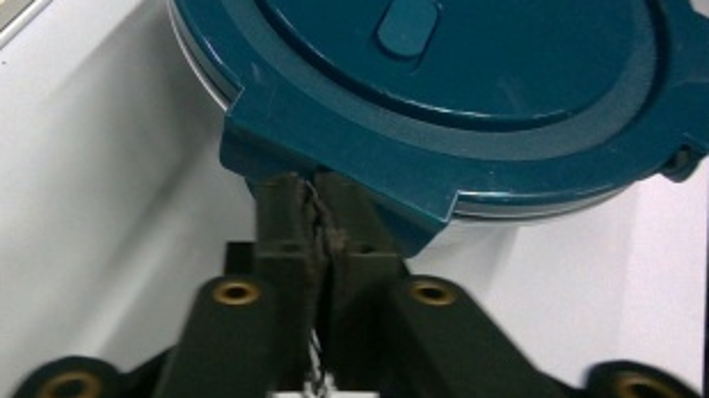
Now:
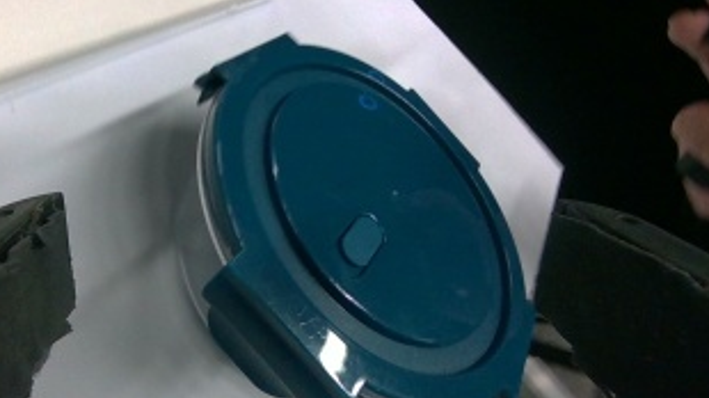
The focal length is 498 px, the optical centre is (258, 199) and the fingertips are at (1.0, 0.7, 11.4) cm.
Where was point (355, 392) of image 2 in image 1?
[448, 212]
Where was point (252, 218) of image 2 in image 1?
[245, 51]
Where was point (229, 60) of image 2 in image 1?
out of view
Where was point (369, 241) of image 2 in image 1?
[417, 21]
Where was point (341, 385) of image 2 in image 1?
[425, 210]
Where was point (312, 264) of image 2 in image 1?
[342, 77]
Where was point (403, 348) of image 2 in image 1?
[511, 137]
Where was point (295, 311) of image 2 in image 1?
[330, 141]
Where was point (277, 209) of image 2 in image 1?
[277, 27]
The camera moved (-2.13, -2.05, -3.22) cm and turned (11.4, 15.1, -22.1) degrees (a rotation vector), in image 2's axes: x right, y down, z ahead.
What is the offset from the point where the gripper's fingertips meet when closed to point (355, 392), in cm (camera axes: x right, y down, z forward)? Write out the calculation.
Same point in image 1: (448, 212)
Lens distortion: small
Without the rotation = (448, 212) rotated by (-11.4, -15.1, 22.1) degrees = (278, 353)
Parallax in x = 278 − 355 = -77 px
Pixels from centre = 278 − 258 = 20 px
Depth = (focal length × move right − pixels from centre × move ahead) ÷ parallax = (498 × (-2.13) − 20 × (-3.22)) ÷ (-77) = (-1060.74 − (-64.4)) ÷ (-77) = -996.34 ÷ (-77) = 12.9 cm
Right of the camera = (x − centre x) × depth ÷ focal length = (355 − 258) × 12.9 ÷ 498 = 2.5 cm
Down from the camera = (y − centre y) × depth ÷ focal length = (392 − 199) × 12.9 ÷ 498 = 5.0 cm
Offset = (right, down, depth) − fingertips = (2.5, 5.0, 12.9) − (1.0, 0.7, 11.4) = (1.5, 4.3, 1.5) cm
Between the fingers? no
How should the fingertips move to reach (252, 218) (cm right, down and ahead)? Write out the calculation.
Same point in image 1: (245, 51)
Lens distortion: small
Without the rotation = (245, 51) rotated by (-11.4, -15.1, 22.1) degrees = (154, 130)
Parallax in x = 154 − 252 = -98 px
Pixels from centre = 154 − 258 = -104 px
Depth = (focal length × move right − pixels from centre × move ahead) ÷ parallax = (498 × (-2.13) − (-104) × (-3.22)) ÷ (-98) = (-1060.74 − 334.88) ÷ (-98) = -1395.62 ÷ (-98) = 14.2 cm
Right of the camera = (x − centre x) × depth ÷ focal length = (252 − 258) × 14.2 ÷ 498 = -0.2 cm
Down from the camera = (y − centre y) × depth ÷ focal length = (218 − 199) × 14.2 ÷ 498 = 0.5 cm
Offset = (right, down, depth) − fingertips = (-0.2, 0.5, 14.2) − (1.0, 0.7, 11.4) = (-1.2, -0.2, 2.8) cm
Between the fingers? no
